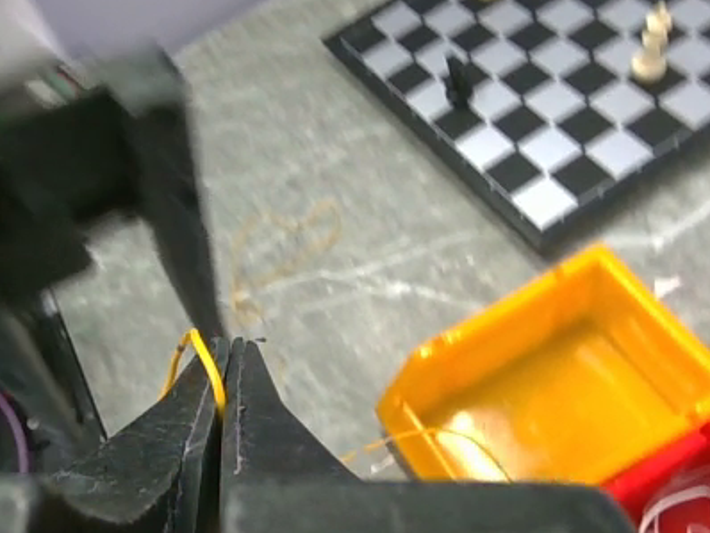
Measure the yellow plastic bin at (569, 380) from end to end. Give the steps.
Physical span ~ 18.2 cm
Endpoints: (414, 472), (675, 318)
Span in the image = sqrt((675 - 414)**2 + (472 - 318)**2) = 303 px
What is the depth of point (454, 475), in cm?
44.1
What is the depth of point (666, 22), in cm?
52.7
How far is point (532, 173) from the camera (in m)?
0.55
